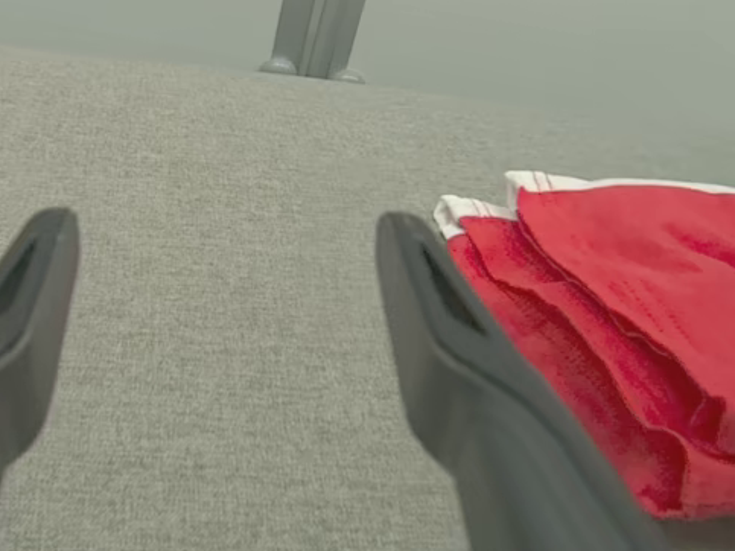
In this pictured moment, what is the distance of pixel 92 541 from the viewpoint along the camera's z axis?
0.182 m

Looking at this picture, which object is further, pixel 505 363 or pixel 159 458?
pixel 159 458

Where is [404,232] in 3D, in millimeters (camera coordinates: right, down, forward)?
(5, -6, 105)

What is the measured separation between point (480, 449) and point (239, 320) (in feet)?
0.574

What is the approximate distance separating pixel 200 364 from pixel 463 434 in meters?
0.158

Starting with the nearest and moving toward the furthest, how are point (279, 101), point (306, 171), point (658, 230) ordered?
point (658, 230)
point (306, 171)
point (279, 101)

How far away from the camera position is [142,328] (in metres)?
0.235

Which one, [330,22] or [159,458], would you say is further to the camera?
[330,22]

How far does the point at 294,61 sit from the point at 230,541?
0.625 metres

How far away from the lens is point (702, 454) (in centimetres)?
21.9

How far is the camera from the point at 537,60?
804 millimetres

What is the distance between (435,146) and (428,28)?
40.7cm

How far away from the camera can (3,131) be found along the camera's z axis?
29.7cm

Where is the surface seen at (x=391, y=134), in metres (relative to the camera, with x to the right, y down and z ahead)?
(0.012, -0.073, 0.387)

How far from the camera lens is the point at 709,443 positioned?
0.728 ft

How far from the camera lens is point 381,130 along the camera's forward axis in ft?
1.269

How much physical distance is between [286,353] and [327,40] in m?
0.556

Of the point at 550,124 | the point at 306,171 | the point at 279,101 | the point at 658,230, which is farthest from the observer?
the point at 550,124

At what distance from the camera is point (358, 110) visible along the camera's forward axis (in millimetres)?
406

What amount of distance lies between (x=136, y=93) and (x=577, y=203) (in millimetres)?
212

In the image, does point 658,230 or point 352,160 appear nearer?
point 658,230

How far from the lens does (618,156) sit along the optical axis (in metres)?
0.431

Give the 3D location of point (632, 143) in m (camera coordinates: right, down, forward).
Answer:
(0.147, -0.076, 0.453)
